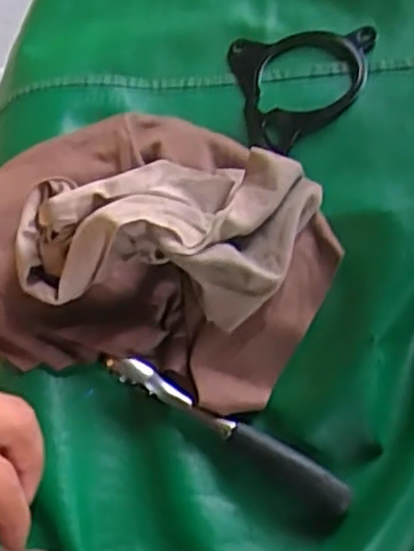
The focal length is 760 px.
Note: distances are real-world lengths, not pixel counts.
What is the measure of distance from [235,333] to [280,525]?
0.324 ft

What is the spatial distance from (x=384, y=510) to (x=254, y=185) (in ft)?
0.590

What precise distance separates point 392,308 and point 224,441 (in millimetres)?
110

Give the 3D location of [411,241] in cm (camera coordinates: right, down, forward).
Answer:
(10.5, -1.7, 40.0)

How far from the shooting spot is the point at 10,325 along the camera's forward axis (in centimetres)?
40.7

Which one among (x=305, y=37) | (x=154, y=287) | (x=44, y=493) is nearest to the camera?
(x=44, y=493)

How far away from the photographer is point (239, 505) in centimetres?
38.3

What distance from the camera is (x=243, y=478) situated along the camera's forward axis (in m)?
0.384

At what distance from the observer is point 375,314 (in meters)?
0.395

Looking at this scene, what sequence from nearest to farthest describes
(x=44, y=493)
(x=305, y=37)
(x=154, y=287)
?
(x=44, y=493) < (x=154, y=287) < (x=305, y=37)

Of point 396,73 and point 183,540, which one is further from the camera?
point 396,73

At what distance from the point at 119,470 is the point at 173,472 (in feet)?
0.096

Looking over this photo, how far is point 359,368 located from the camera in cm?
39.3

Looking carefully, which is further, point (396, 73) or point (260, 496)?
point (396, 73)

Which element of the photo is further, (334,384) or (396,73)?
(396,73)

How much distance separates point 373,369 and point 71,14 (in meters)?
0.316

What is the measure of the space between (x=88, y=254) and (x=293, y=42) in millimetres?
199

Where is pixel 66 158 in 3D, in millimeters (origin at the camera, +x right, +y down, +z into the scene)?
(-83, -70, 446)

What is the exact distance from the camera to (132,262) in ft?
1.411

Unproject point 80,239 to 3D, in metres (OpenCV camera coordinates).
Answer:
(-0.065, -0.018, 0.384)

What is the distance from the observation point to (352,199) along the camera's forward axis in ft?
1.383

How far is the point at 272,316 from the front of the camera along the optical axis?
1.309 ft

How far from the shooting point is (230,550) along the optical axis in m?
0.374
